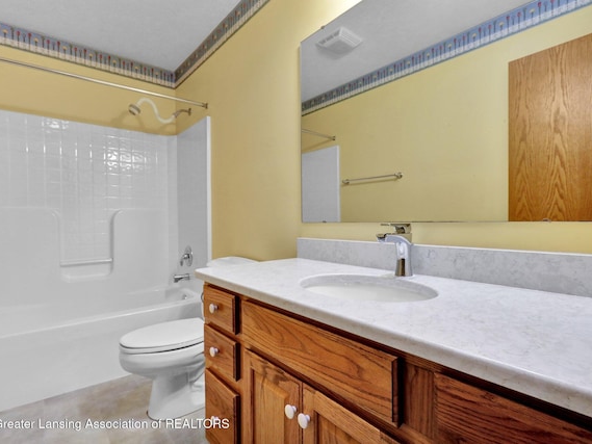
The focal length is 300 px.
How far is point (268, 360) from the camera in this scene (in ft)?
2.66

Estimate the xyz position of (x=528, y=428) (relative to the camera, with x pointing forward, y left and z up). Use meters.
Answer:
(0.38, -0.29, -0.26)

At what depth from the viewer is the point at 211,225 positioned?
2.26 metres

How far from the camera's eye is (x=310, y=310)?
656mm

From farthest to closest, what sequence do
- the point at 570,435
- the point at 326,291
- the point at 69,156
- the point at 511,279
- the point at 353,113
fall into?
1. the point at 69,156
2. the point at 353,113
3. the point at 326,291
4. the point at 511,279
5. the point at 570,435

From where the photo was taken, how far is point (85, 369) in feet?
5.87

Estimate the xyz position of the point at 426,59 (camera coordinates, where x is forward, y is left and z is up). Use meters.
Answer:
(1.06, -0.45, 0.56)

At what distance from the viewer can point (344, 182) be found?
1330 mm

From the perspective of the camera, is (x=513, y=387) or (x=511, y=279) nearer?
(x=513, y=387)

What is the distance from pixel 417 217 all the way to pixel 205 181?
66.0 inches

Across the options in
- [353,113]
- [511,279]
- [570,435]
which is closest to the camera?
[570,435]

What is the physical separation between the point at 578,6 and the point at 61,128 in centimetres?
294

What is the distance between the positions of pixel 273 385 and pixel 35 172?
2.45 meters

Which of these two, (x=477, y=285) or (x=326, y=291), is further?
(x=326, y=291)

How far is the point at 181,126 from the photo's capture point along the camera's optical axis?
8.97ft

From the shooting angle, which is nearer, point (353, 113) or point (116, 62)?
point (353, 113)

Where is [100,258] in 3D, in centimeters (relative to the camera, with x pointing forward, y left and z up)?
(243, 158, -29)

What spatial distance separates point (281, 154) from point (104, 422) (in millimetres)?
1621

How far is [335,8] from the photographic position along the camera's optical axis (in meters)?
1.35

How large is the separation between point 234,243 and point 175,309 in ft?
2.08

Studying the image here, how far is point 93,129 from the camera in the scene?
7.93 ft

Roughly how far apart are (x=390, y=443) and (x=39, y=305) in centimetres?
261

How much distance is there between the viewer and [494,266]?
85cm
